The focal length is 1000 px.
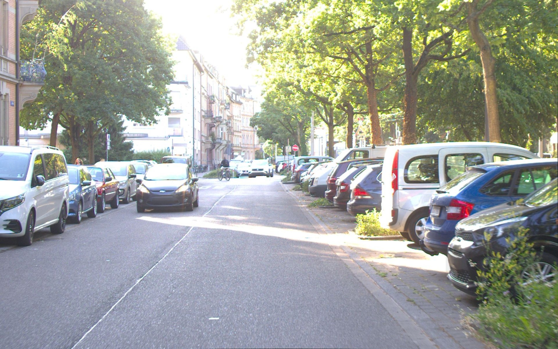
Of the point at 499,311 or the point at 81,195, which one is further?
the point at 81,195

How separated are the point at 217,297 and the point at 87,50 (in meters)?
44.9

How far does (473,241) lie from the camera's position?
33.0 ft

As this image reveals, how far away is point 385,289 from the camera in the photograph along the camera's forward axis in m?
11.9

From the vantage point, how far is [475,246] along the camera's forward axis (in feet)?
33.0

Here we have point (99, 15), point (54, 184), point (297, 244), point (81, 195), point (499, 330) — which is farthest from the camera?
point (99, 15)

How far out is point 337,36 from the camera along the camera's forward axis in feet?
120

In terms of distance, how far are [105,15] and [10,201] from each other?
1412 inches

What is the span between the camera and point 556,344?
7.46 meters

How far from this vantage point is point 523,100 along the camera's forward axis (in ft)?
148

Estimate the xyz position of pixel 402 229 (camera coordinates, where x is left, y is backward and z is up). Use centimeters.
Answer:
(-220, -1751, -102)

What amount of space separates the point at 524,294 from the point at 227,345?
3001 millimetres

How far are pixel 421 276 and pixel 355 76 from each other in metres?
31.4

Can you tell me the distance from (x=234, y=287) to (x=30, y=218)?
752cm

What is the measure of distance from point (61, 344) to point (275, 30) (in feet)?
113

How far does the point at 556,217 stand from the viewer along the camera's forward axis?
9508 millimetres

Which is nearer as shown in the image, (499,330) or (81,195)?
(499,330)

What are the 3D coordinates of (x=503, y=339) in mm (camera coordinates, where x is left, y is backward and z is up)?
(-1745, -7691, -1290)

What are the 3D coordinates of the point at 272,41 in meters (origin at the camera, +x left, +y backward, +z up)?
(0.22, -44.47, 5.74)

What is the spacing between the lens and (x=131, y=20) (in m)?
53.3

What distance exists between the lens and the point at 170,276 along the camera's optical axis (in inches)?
523

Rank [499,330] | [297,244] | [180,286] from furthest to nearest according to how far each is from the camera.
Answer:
[297,244] → [180,286] → [499,330]

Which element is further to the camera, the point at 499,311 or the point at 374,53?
the point at 374,53
